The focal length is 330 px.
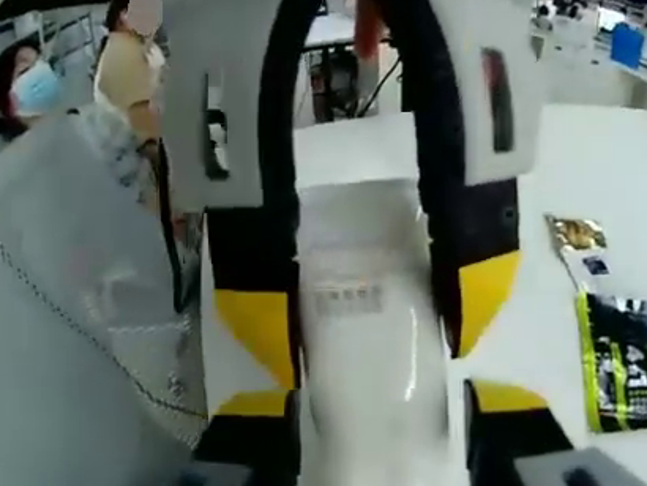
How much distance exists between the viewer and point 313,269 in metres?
0.109

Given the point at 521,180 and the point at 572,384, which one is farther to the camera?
the point at 521,180

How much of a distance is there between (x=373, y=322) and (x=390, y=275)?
16 mm

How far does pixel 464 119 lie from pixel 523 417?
3.07 inches

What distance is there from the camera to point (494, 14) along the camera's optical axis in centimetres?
5.5

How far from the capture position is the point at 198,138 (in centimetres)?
6.9

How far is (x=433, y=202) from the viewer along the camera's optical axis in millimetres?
83

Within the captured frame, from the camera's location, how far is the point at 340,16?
0.615 m

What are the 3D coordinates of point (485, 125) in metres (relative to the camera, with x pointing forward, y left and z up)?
(0.067, -0.037, 0.028)

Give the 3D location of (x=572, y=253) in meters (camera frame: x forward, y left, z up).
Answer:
(0.225, -0.210, -0.010)

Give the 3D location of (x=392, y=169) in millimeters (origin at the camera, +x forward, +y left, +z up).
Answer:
(350, -74, 80)

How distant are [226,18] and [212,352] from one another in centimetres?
19.6

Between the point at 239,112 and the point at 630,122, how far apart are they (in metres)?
0.861

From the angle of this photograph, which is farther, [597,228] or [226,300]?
[597,228]

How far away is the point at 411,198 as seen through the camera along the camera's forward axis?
0.366 feet

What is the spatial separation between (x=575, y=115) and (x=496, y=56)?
0.641 metres

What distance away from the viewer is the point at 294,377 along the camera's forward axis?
98 mm

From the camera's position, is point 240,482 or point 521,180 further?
point 521,180

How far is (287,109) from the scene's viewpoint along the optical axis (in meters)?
0.073

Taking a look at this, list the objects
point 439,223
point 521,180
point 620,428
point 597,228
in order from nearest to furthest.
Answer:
point 439,223
point 620,428
point 597,228
point 521,180

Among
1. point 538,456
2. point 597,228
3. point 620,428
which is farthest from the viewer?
point 597,228

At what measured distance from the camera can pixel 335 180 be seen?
1.124 feet

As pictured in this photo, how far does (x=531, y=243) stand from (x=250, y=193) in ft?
0.839
